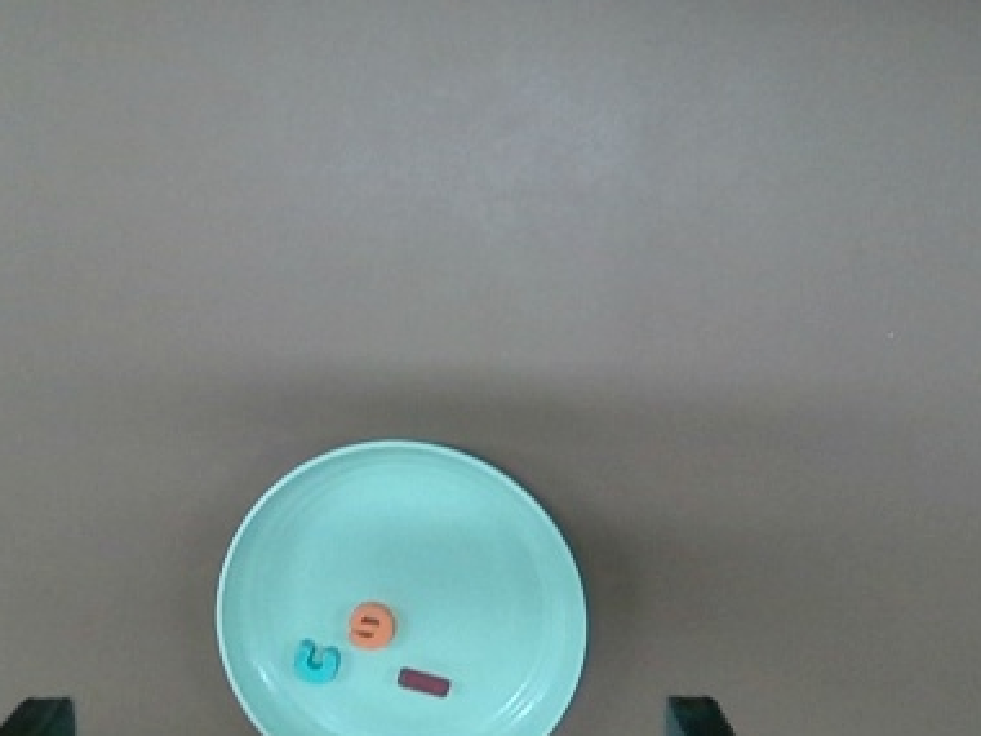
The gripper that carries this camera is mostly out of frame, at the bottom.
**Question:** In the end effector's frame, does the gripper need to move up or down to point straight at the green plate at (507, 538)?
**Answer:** For pointing at the green plate at (507, 538), the required vertical shift in the gripper's frame is down.

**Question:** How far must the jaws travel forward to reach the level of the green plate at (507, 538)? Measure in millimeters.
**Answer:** Around 368 mm forward.

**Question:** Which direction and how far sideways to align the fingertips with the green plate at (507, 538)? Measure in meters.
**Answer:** 0.048 m right to line up with the green plate at (507, 538).

